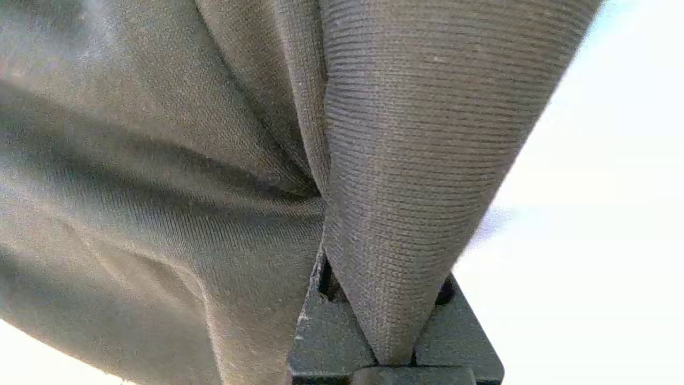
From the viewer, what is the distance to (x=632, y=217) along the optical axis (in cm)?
13.4

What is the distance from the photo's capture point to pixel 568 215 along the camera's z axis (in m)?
0.14

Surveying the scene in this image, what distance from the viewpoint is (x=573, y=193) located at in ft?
0.45

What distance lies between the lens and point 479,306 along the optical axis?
165 mm

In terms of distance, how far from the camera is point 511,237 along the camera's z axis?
0.15m

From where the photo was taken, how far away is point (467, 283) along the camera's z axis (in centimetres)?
16.4

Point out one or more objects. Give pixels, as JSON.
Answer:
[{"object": "garment", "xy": [406, 187]}]

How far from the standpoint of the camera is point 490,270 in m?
0.16
